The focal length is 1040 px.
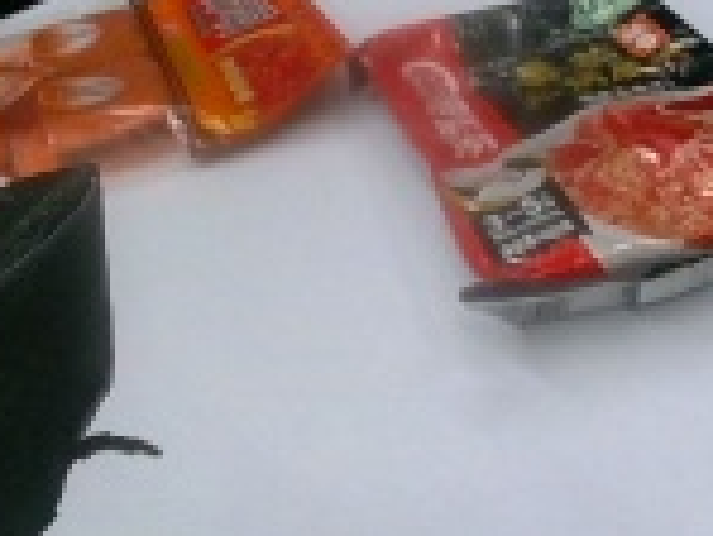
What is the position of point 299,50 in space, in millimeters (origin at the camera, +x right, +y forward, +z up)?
(-27, 499, 106)

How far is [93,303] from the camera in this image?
93 mm

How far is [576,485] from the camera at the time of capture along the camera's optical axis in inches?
11.89

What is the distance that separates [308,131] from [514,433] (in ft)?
0.656

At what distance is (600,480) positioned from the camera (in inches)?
11.87

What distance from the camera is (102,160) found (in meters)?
0.466

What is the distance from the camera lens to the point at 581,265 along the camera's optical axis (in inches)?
12.56

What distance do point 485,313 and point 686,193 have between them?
0.259ft

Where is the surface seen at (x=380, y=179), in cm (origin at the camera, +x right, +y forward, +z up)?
(1.0, 43.3, 3.8)

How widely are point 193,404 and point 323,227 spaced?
0.318ft

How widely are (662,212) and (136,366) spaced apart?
0.613ft

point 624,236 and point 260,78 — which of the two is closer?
point 624,236

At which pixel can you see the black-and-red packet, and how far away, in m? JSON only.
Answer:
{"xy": [624, 136], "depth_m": 0.365}

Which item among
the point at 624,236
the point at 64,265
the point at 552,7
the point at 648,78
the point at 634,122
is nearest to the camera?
the point at 64,265

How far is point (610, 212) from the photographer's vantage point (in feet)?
1.092

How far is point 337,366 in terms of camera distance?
35.4 centimetres

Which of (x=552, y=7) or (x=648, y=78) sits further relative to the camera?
(x=552, y=7)

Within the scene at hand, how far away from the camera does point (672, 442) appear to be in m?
0.308
